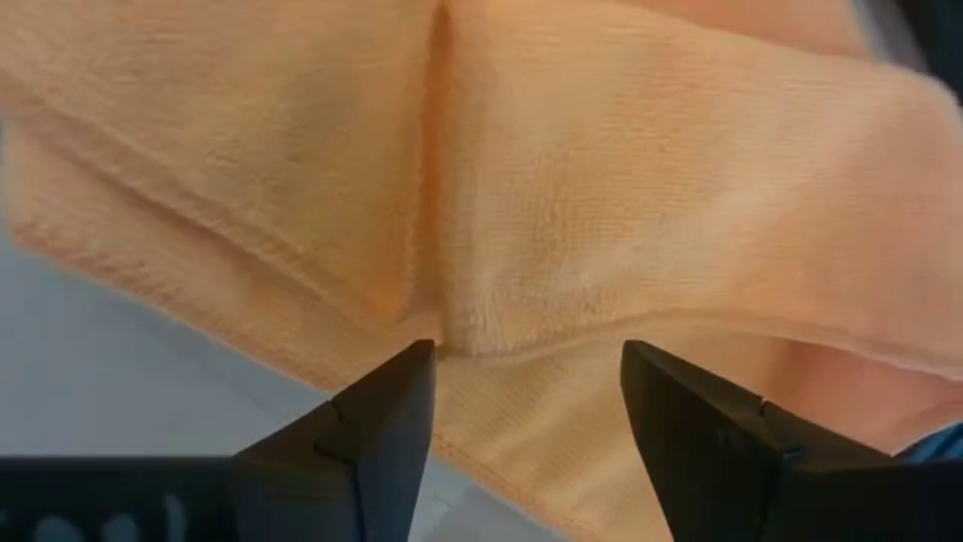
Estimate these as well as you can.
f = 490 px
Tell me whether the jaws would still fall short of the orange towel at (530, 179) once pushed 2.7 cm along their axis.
no

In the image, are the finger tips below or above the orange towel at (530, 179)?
below

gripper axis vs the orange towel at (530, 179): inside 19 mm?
no

